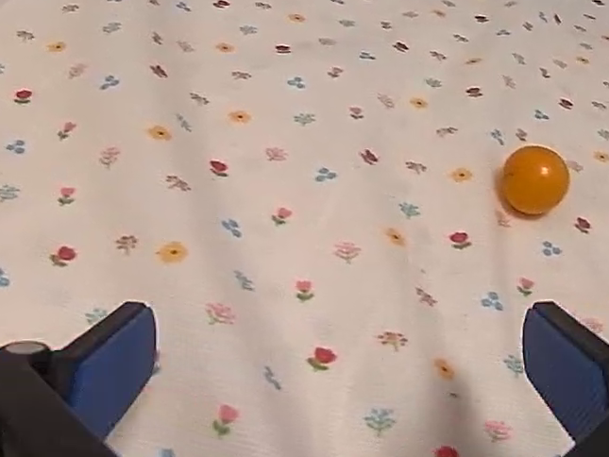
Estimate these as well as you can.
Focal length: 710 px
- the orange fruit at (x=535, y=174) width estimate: 26mm
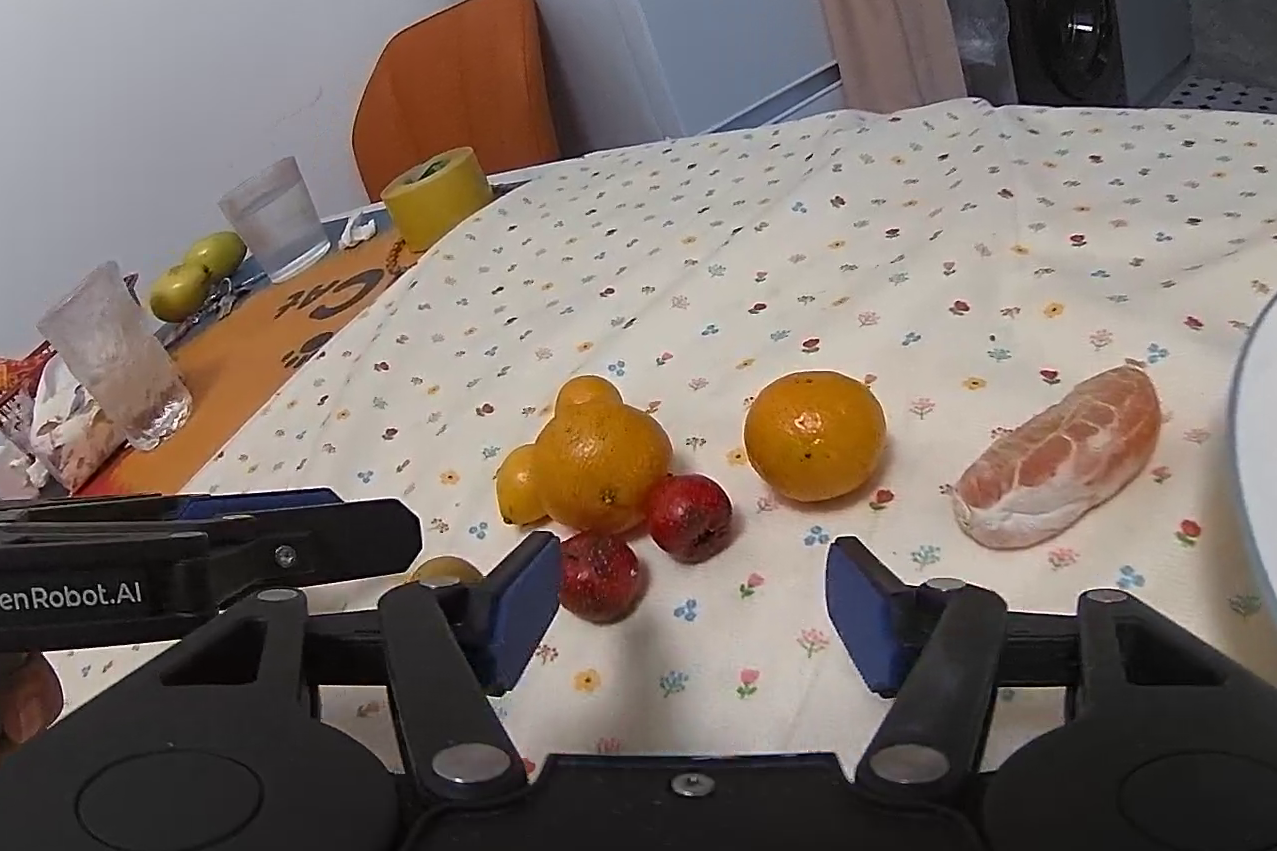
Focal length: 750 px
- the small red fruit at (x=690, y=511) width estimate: 24mm
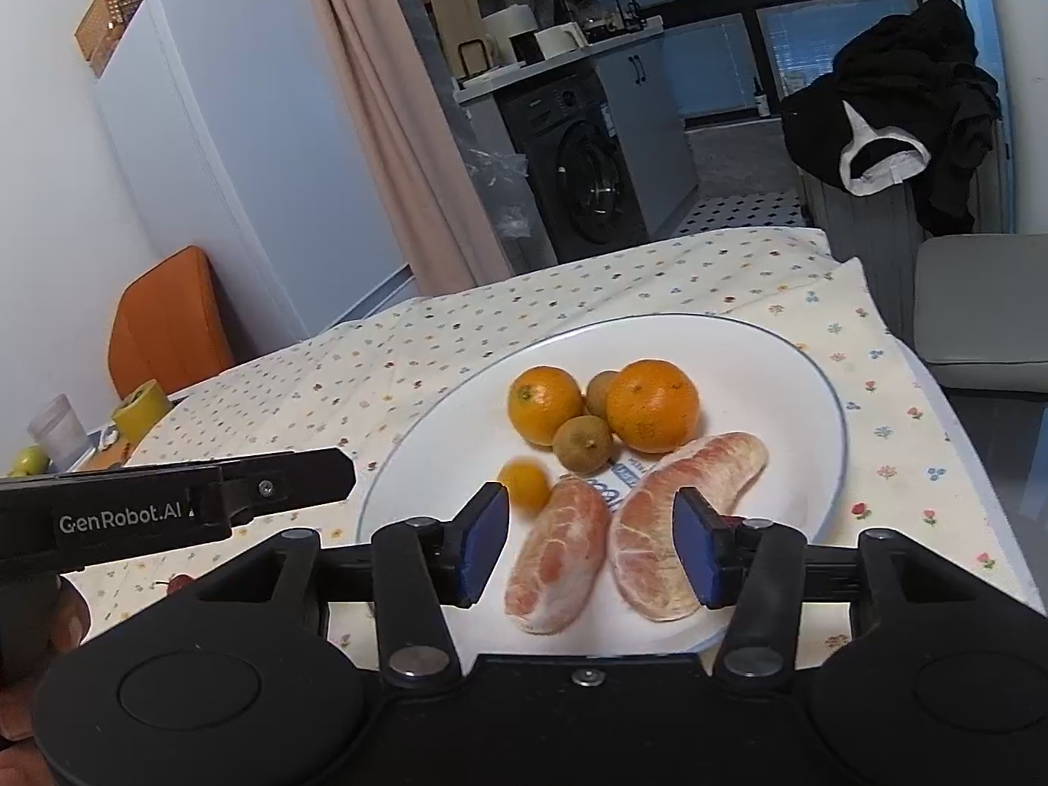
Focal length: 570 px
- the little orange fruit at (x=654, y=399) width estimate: 40mm
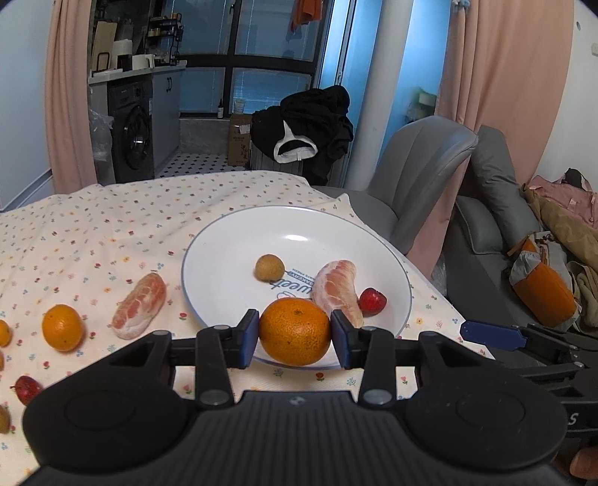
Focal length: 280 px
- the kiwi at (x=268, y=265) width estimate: 28mm
